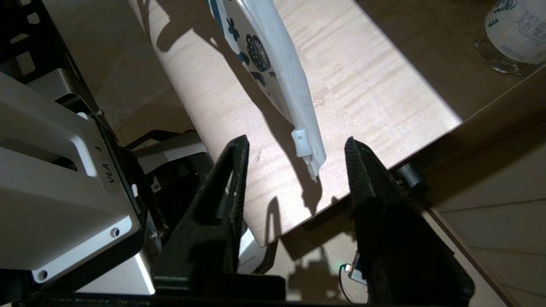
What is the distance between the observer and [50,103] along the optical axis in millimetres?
324

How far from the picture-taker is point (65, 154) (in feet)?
1.175

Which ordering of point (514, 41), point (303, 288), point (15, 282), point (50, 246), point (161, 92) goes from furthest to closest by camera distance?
point (161, 92)
point (303, 288)
point (15, 282)
point (50, 246)
point (514, 41)

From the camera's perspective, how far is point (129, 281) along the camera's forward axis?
0.317 m

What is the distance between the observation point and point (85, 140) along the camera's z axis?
354mm

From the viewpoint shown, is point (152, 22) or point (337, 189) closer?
point (337, 189)

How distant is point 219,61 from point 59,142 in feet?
0.748

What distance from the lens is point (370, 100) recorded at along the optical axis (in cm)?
25.3

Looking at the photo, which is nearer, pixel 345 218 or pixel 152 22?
pixel 152 22

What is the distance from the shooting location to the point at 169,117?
1175mm

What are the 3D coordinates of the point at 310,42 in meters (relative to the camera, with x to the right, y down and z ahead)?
(0.037, -0.113, 0.280)

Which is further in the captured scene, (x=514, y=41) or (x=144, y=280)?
(x=144, y=280)

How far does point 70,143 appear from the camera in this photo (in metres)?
0.343

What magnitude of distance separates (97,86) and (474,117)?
1493 millimetres

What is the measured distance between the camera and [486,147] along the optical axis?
0.541 metres

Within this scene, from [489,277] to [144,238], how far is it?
1020mm

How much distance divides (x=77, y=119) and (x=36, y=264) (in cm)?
18.7

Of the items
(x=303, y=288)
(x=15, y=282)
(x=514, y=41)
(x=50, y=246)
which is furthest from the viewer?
(x=303, y=288)

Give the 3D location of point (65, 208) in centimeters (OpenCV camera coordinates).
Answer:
(-20.4, 5.4, 26.5)

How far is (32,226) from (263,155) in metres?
0.231

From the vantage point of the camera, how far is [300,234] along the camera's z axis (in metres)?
0.990

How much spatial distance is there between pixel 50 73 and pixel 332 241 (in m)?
0.892

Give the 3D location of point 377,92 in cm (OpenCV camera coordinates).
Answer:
(9.5, -5.6, 25.4)
